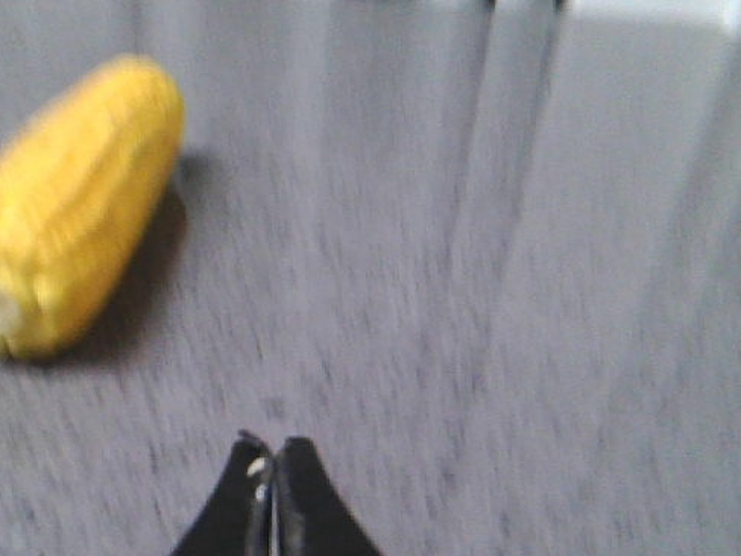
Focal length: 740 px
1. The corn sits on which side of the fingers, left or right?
left
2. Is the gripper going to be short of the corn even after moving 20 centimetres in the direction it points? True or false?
false
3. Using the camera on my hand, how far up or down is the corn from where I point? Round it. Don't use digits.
two centimetres up
